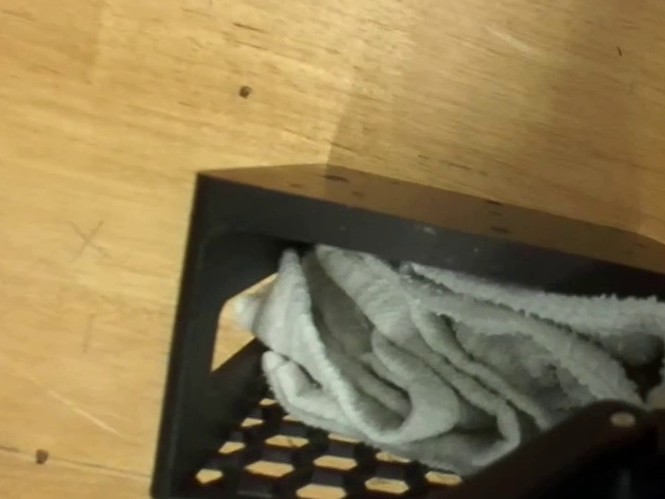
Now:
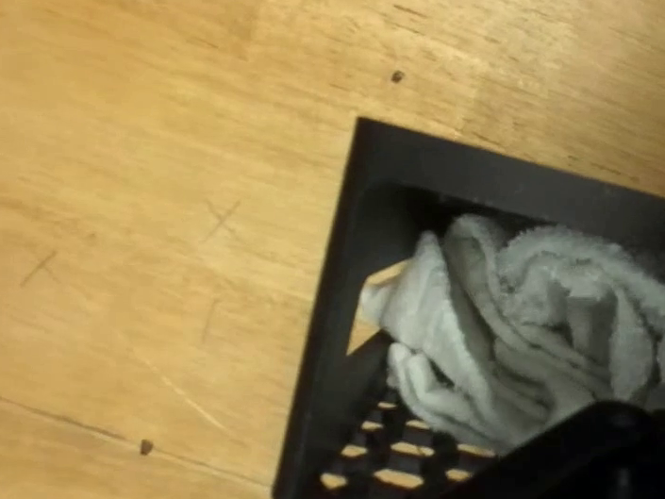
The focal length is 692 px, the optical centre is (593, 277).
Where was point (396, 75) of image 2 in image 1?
[244, 90]
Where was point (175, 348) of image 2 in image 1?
[58, 363]
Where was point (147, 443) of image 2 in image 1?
[42, 453]
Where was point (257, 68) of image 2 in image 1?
[105, 92]
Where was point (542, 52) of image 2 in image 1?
[383, 60]
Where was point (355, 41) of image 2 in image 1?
[199, 60]
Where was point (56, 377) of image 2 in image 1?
out of view
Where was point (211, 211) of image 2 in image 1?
[76, 232]
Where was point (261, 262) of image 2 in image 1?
[133, 276]
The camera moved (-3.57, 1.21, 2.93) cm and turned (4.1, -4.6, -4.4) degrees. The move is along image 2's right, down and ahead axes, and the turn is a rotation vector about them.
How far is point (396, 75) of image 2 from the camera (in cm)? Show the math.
Match in image 1: (244, 90)
Lens distortion: small
Without the rotation = (244, 90) rotated by (-4.1, 4.6, 4.4) degrees = (329, 125)
Disparity in x = 329 - 396 = -67 px
Pixels from centre = 329 - 593 = -264 px
Depth = (focal length * move right - pixels from centre * move ahead) / disparity = (692 * (-3.57) - (-264) * 2.93) / (-67) = (-2470.44 - (-773.52)) / (-67) = -1696.92 / (-67) = 25.3 cm
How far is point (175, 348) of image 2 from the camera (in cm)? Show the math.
Match in image 1: (58, 363)
Lens distortion: small
Without the rotation = (58, 363) rotated by (-4.1, 4.6, 4.4) degrees = (131, 370)
Disparity in x = 131 - 175 = -44 px
Pixels from centre = 131 - 593 = -462 px
Depth = (focal length * move right - pixels from centre * move ahead) / disparity = (692 * (-3.57) - (-462) * 2.93) / (-44) = (-2470.44 - (-1353.66)) / (-44) = -1116.78 / (-44) = 25.4 cm
